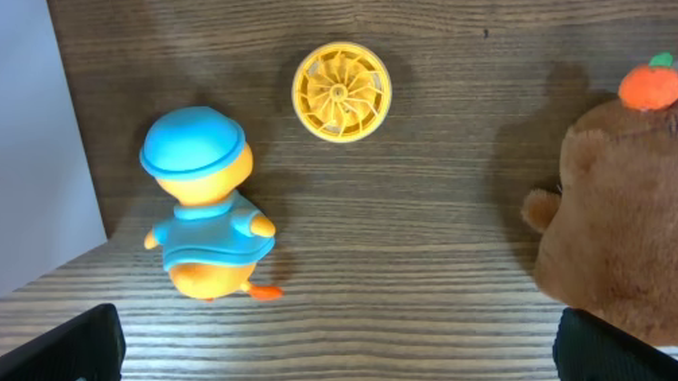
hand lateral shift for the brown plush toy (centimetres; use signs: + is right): 13
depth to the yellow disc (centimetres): 22
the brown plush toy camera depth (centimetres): 17
